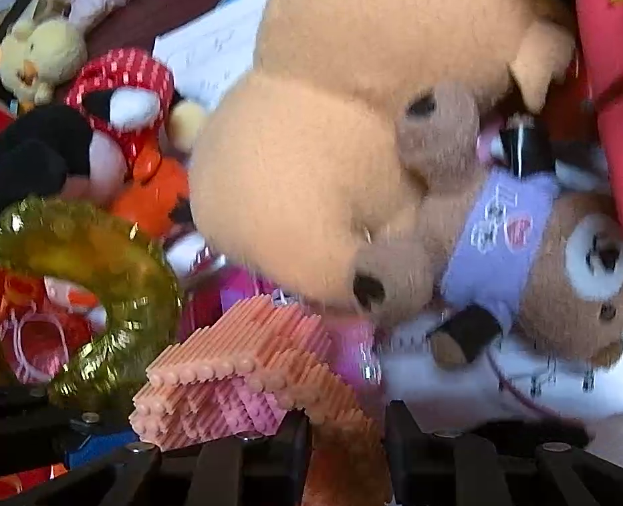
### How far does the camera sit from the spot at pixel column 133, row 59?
Around 35 cm.

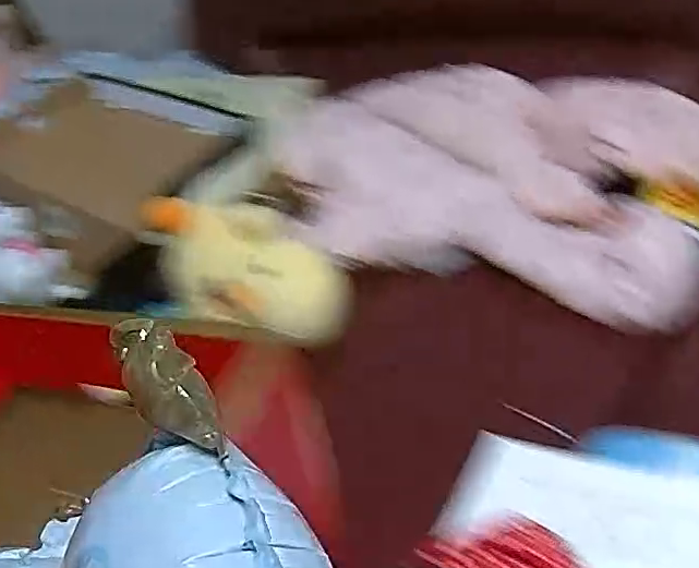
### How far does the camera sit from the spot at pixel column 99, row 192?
Around 101 cm.

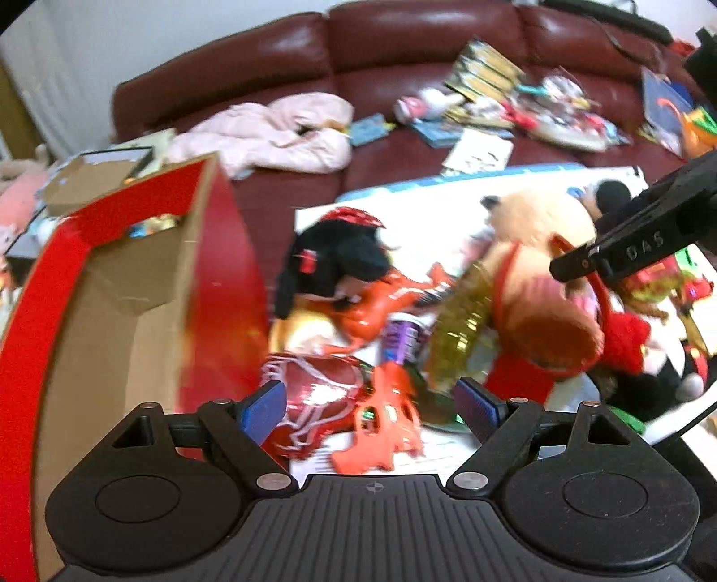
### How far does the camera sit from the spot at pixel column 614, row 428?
Around 7 cm.

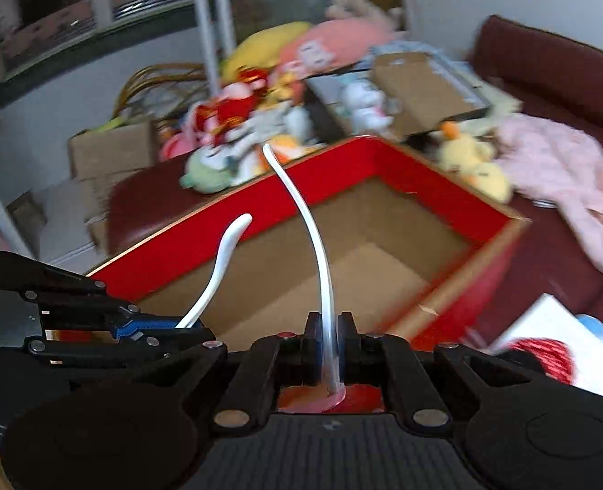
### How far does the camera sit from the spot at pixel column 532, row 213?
Around 68 cm.

